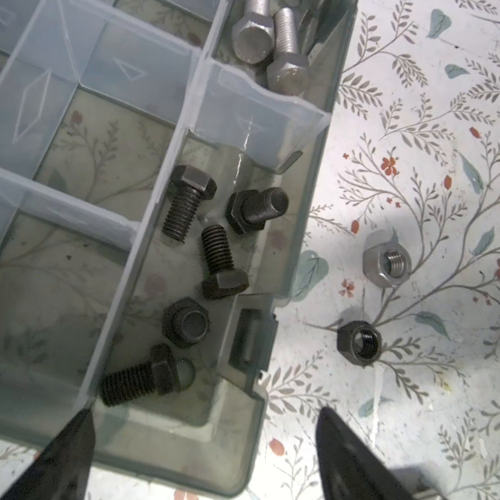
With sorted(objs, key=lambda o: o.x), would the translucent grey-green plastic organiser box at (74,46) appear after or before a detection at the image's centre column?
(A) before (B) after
A
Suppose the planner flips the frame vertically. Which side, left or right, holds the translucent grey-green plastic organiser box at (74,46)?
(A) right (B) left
B
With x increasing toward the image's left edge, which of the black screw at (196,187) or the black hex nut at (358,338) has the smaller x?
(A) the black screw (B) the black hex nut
B
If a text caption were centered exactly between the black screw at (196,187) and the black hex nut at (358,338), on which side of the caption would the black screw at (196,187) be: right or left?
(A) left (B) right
A
